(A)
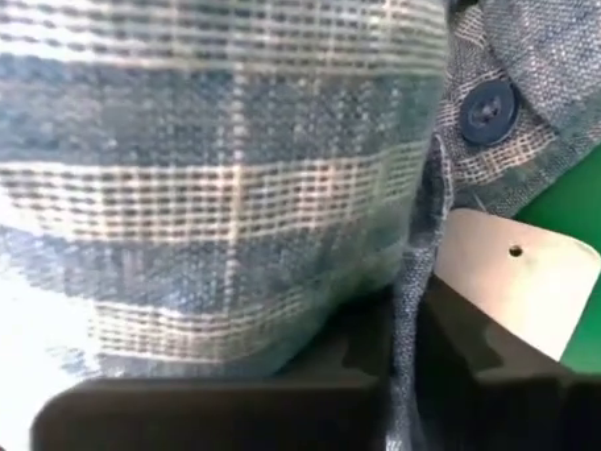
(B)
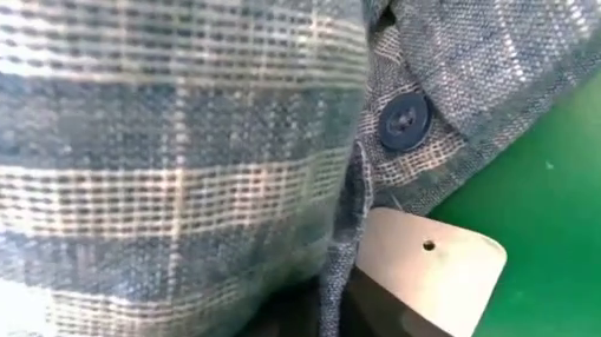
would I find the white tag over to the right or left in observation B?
Right

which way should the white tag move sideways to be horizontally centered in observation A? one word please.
Left

